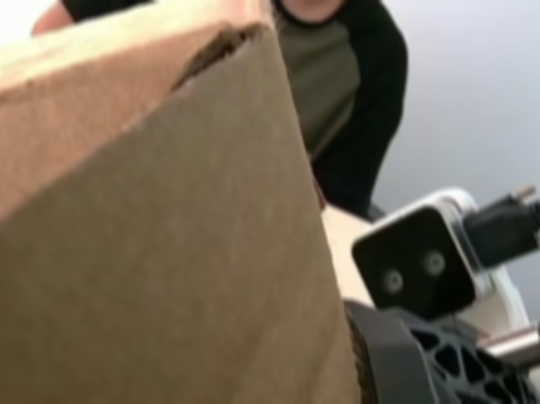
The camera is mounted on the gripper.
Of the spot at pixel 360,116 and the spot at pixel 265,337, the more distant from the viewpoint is the spot at pixel 360,116.
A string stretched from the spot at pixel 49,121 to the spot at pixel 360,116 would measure 91.0 cm.
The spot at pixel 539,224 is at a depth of 22.1 cm.
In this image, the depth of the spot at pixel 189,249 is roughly 5.6 cm.
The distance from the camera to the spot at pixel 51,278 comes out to 4.6 cm.
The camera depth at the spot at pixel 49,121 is 5.5 cm.
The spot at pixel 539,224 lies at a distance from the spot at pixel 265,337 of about 18.5 cm.
